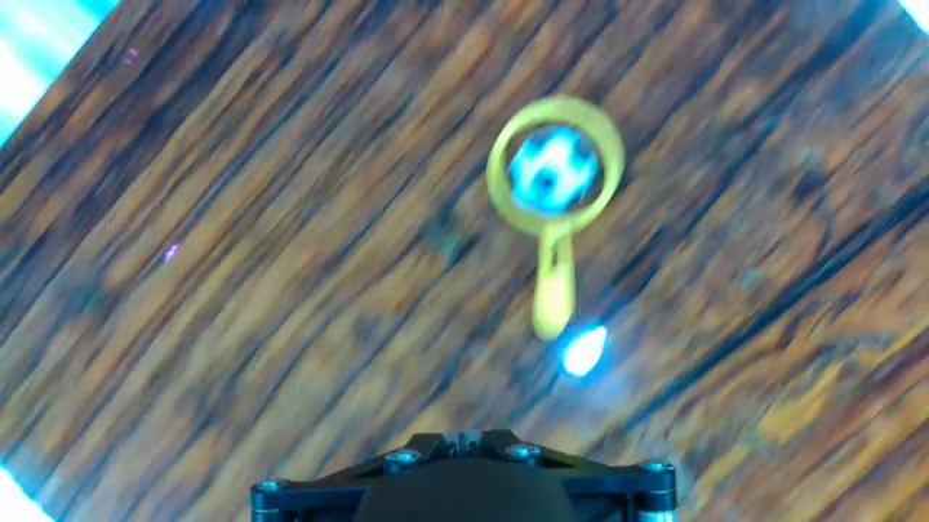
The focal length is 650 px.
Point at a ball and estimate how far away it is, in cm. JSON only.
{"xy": [556, 164], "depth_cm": 30.8}
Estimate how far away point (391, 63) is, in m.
0.301
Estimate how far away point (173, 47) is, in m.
0.304
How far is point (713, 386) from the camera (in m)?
0.325
